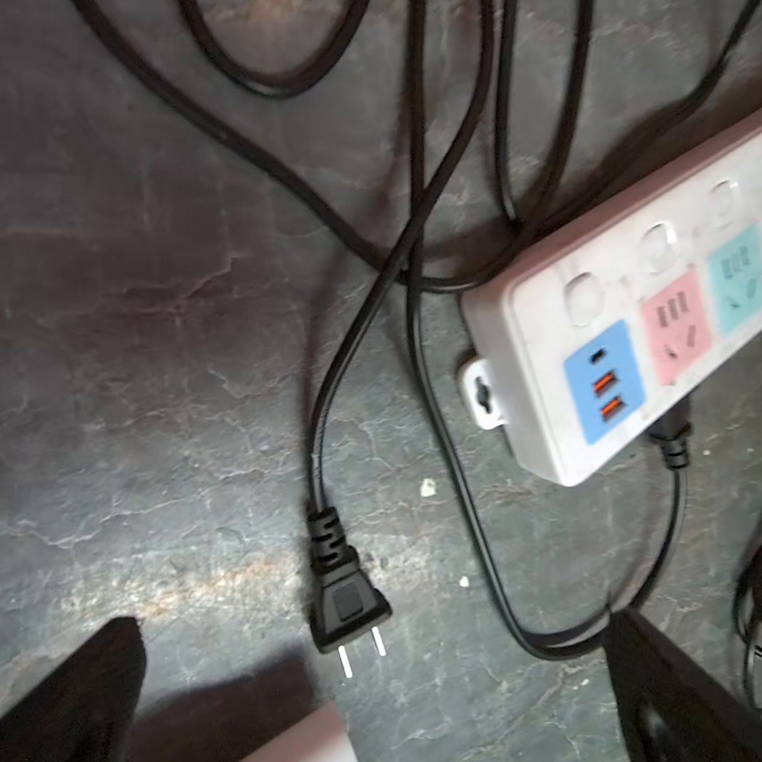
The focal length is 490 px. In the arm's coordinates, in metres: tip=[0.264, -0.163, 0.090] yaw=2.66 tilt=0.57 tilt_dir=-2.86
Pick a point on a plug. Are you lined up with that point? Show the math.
Plug: pixel (351, 607)
Going straight down, the gripper lands at: (277, 501)
Gap right in the picture ≈ 0.022 m
Gap up in the picture ≈ -0.034 m
Picture right, in the arm's axes = (cos(yaw), sin(yaw)) = (cos(2.66), sin(2.66)) = (-0.886, 0.463)
Picture up, in the arm's axes = (-sin(yaw), cos(yaw)) = (-0.463, -0.886)
Move = gap right × picture right + gap up × picture up = 0.022 × (-0.886, 0.463) + (-0.034) × (-0.463, -0.886) = (-0.004, 0.040) m
Goal = tip + move = (0.264, -0.163) + (-0.004, 0.040) = (0.260, -0.123) m
Distance to move = √((-0.004)² + 0.040²) = 0.040 m
Lined up (within 0.02 m)? 0.040 ≥ 0.02, so no
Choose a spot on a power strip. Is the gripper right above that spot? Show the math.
Power strip: pixel (642, 293)
Going straight down, the gripper lands at: (277, 501)
Gap right in the picture ≈ 0.132 m
Gap up in the picture ≈ 0.065 m
Picture right, in the arm's axes = (cos(yaw), sin(yaw)) = (cos(2.66), sin(2.66)) = (-0.886, 0.463)
Picture up, in the arm's axes = (-sin(yaw), cos(yaw)) = (-0.463, -0.886)
Move = gap right × picture right + gap up × picture up = 0.132 × (-0.886, 0.463) + 0.065 × (-0.463, -0.886) = (-0.147, 0.004) m
Goal = tip + move = (0.264, -0.163) + (-0.147, 0.004) = (0.117, -0.159) m
Distance to move = √((-0.147)² + 0.004²) = 0.147 m
Lined up (within 0.02 m)? 0.147 ≥ 0.02, so no
